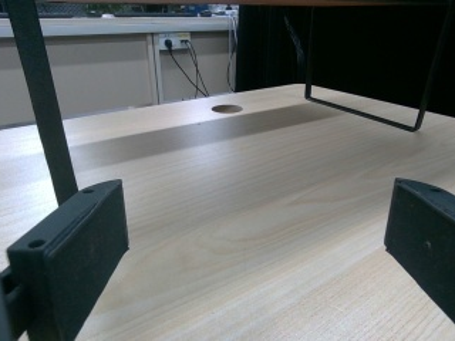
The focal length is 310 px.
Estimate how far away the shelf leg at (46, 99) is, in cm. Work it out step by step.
Real span ≈ 1.4 cm
Edge pixels: (32, 103), (55, 97)
Span in the image = √((55 − 32)² + (103 − 97)²) = 24 px
Distance = focal length × real span ÷ span in the image = 310 × 1.4 ÷ 24 = 18.1 cm
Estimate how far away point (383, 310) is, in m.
0.183
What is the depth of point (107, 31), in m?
1.235
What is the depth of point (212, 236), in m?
0.243
